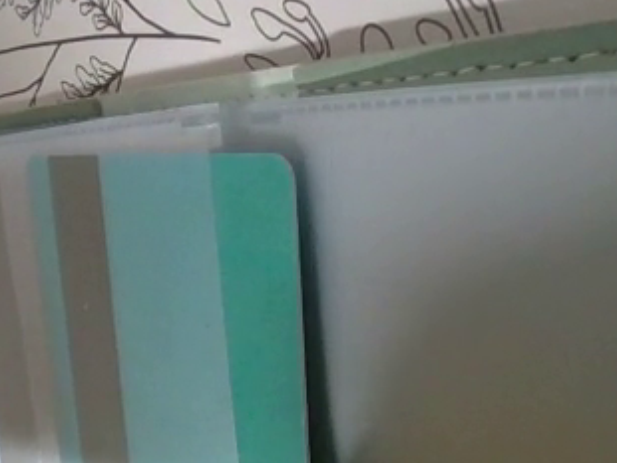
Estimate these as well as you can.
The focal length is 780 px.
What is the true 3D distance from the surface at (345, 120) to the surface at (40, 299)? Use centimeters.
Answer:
6.5
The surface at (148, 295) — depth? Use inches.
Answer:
4.0
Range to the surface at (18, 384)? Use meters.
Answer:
0.136
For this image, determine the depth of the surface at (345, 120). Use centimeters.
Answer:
8.5
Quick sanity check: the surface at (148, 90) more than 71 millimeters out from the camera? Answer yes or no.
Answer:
yes
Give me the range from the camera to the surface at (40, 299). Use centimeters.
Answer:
12.4
